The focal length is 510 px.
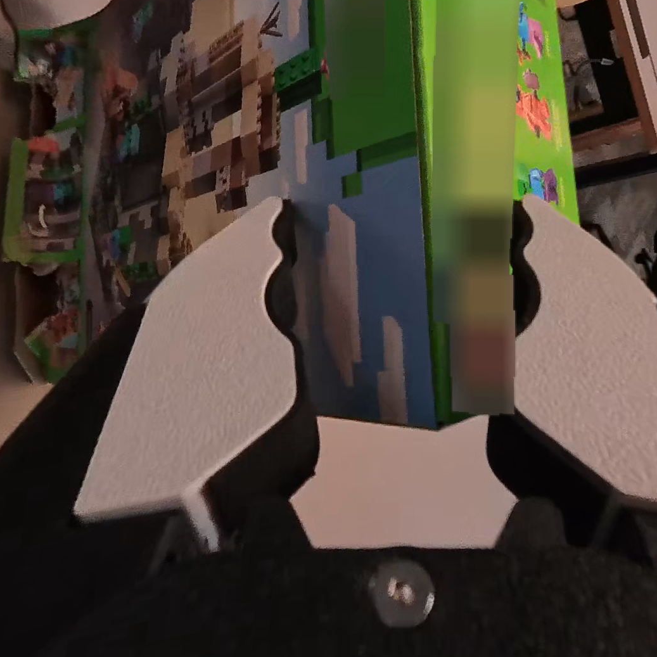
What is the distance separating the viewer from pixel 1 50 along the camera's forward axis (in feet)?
0.764

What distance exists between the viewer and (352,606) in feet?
0.179

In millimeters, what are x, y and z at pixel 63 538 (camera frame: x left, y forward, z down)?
(28, 68, 22)

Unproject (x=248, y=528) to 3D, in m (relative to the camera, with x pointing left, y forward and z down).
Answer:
(0.008, 0.065, 0.021)

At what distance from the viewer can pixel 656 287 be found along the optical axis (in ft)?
6.765

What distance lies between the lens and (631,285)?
0.088m

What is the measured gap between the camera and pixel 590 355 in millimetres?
77

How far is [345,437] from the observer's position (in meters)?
0.445

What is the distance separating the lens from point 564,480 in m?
0.066

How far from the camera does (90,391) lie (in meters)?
0.084

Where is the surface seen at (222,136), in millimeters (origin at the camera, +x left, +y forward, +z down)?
(33, 166, -65)

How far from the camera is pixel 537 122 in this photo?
144mm
